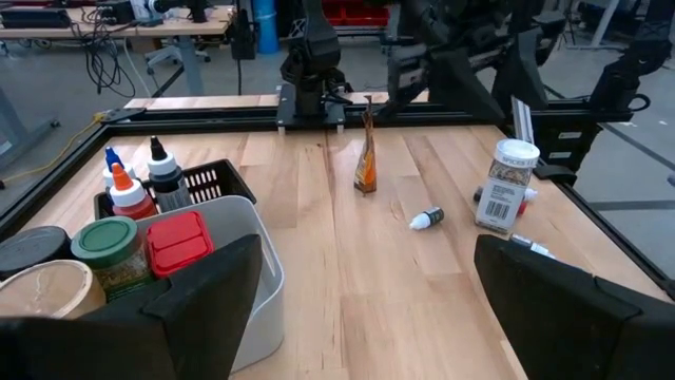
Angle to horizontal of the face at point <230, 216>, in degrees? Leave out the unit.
89
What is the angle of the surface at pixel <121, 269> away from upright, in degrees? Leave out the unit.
1
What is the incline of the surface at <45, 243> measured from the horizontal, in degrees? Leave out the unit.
5
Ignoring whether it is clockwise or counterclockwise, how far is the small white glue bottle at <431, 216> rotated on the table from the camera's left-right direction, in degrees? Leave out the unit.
30
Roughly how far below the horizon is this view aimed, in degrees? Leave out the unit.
36
